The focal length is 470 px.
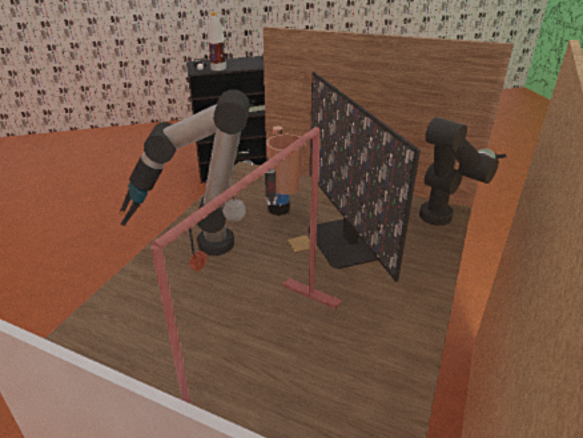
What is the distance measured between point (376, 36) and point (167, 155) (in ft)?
3.063

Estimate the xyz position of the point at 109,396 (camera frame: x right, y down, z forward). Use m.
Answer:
(-0.319, 0.310, 0.806)

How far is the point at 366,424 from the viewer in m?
0.960

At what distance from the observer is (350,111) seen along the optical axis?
4.027 feet

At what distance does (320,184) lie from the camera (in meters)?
1.546

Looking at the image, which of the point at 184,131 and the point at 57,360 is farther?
the point at 184,131

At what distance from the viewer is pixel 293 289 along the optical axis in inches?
50.00

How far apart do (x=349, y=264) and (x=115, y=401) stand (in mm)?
749

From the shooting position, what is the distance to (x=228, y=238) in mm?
1408

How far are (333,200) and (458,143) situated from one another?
39.2cm

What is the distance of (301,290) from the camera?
1.258 meters

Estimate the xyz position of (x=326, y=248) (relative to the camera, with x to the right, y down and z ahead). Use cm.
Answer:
(10.5, 8.7, 141.5)

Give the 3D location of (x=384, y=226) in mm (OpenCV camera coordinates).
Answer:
(228, 19, 1177)

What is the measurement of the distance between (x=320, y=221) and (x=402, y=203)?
0.506 metres

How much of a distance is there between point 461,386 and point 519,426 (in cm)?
103.2

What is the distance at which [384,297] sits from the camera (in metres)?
1.259

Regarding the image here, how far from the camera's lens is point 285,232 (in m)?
1.498

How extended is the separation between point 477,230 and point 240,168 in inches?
56.62

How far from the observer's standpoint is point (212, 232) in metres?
1.355
